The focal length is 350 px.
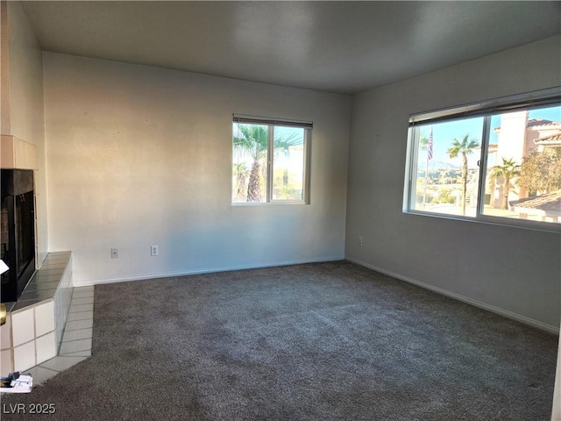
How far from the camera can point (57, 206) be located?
358cm

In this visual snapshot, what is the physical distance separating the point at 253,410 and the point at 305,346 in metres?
0.79

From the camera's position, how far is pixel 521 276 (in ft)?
9.97

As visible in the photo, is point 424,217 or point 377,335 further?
point 424,217

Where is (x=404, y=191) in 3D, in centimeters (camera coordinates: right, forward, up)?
(149, 420, 23)

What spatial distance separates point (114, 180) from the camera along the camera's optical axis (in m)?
3.79

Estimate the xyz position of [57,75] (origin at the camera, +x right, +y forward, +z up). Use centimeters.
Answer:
(-221, 348, 134)

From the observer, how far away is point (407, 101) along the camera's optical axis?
4.10 m

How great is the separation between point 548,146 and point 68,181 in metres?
4.45

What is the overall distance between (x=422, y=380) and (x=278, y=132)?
11.1 feet

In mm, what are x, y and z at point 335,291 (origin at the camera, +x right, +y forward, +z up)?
(586, 3748, -867)

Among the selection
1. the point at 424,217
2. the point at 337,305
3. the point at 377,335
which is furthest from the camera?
the point at 424,217

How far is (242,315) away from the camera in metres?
3.05

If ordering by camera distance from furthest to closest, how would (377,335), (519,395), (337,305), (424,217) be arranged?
(424,217) > (337,305) > (377,335) > (519,395)

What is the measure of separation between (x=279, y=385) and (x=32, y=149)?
252 centimetres

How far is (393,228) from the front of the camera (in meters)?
4.38

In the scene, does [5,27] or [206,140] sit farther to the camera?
[206,140]

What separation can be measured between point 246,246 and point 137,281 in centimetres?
136

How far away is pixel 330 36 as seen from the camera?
2.86 m

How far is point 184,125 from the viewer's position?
4039 mm

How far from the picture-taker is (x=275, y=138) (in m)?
4.64

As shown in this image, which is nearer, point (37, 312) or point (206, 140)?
point (37, 312)

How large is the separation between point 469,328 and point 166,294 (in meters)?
2.79
